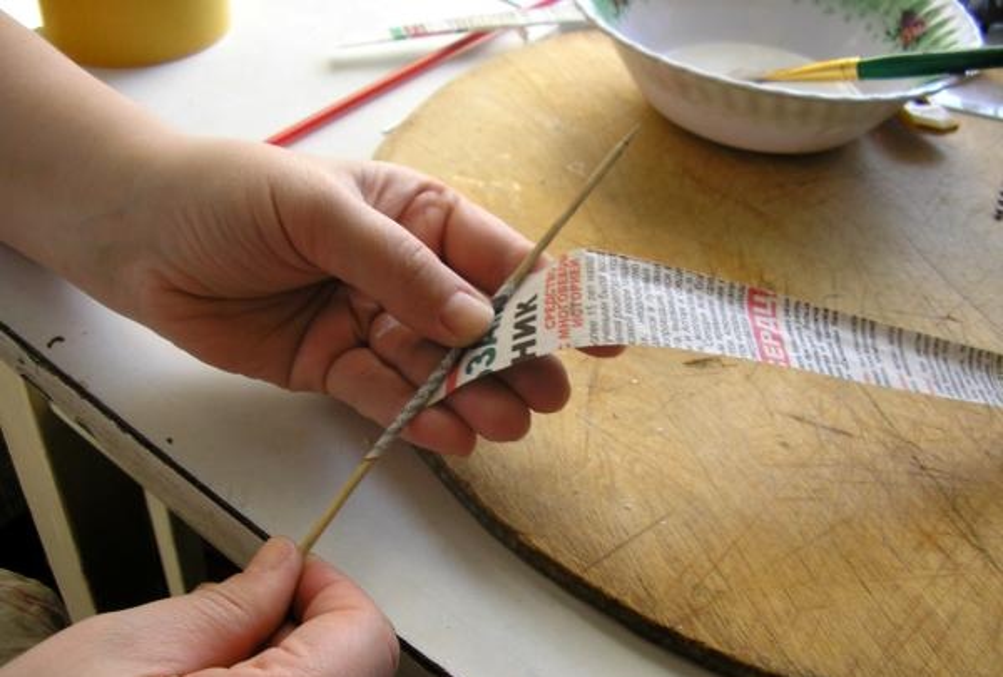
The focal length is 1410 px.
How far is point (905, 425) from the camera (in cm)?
45.0
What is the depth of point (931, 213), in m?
0.544
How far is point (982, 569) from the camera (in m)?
0.412
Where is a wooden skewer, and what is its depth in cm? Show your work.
Pixel: (457, 351)
Edges: (300, 549), (637, 127)
Size in pixels = √((637 − 300)² + (549 − 127)²) = 540 px
Real size ≈ 16.0 cm
Depth = focal length × real size / size in pixels = 1410 × 16.0 / 540 = 41.8 cm
